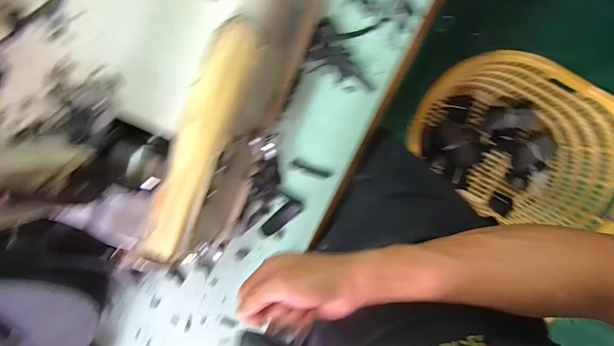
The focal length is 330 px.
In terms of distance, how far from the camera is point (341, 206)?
18.89 inches

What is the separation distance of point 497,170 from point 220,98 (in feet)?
3.66

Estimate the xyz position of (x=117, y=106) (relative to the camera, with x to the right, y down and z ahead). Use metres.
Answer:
(-0.178, -0.062, 0.313)

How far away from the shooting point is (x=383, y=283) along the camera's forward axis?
0.31 m

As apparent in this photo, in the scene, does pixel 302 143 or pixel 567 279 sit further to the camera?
pixel 302 143

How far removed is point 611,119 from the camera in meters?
0.88

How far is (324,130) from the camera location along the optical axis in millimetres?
448

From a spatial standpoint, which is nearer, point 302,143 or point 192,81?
point 192,81

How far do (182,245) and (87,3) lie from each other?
0.24m

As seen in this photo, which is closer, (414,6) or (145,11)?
(145,11)

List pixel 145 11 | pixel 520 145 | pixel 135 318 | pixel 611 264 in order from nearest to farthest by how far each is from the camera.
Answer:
pixel 611 264 → pixel 145 11 → pixel 135 318 → pixel 520 145

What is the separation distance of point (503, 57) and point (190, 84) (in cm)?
87.2

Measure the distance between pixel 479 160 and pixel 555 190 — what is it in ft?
0.80

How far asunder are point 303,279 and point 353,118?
23.1 centimetres

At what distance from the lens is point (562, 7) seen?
1.06m

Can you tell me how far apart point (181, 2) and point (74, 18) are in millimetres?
103

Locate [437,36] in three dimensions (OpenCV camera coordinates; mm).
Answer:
(462, -483, 1163)

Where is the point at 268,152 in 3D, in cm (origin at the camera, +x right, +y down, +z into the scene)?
(-4.6, -2.5, 40.1)

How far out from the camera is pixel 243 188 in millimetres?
453

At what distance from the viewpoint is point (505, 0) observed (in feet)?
3.65

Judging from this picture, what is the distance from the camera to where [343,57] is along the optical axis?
1.421 feet

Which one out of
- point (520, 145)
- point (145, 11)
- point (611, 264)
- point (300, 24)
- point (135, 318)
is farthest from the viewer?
point (520, 145)

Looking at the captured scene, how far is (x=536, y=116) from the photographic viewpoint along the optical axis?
1.10 metres
